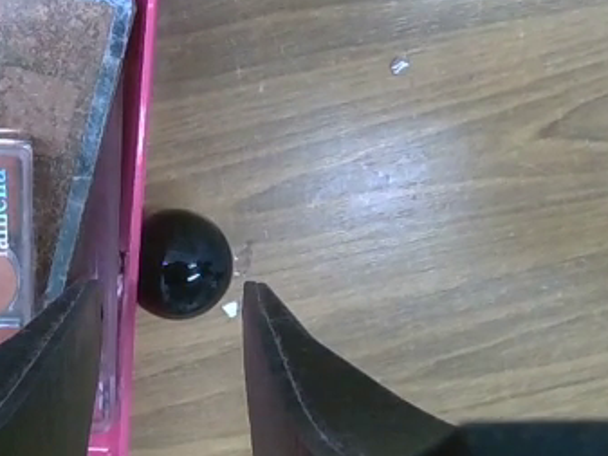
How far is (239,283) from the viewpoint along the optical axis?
224 millimetres

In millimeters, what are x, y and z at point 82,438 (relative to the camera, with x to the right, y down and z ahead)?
(-39, 37, 120)

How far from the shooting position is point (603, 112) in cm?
23.7

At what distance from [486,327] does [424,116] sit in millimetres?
77

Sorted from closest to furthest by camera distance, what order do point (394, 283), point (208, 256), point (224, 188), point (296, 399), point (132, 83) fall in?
point (296, 399), point (132, 83), point (208, 256), point (224, 188), point (394, 283)

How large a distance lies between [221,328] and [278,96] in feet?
0.250

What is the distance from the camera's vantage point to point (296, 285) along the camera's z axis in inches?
9.02

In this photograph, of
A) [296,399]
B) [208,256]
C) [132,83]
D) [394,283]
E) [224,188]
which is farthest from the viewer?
[394,283]

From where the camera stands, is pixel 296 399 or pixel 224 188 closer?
pixel 296 399

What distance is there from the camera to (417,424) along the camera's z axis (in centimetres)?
7.8

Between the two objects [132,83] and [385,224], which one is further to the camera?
[385,224]

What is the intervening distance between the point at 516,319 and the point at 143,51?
0.161m

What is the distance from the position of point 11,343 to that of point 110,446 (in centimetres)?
11.3

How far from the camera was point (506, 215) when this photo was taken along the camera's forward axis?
23.9cm

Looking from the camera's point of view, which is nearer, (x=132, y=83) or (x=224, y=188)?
(x=132, y=83)

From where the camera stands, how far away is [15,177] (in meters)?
0.151

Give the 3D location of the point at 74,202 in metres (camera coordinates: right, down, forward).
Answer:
(-0.054, -0.006, 0.162)

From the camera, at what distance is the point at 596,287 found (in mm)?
255

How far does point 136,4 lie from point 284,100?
0.063 meters

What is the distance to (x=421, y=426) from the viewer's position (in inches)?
3.04

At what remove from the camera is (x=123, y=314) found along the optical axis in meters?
0.172

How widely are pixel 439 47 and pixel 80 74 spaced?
0.112 metres

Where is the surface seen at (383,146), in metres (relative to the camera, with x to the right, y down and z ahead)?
(0.024, -0.025, 0.223)
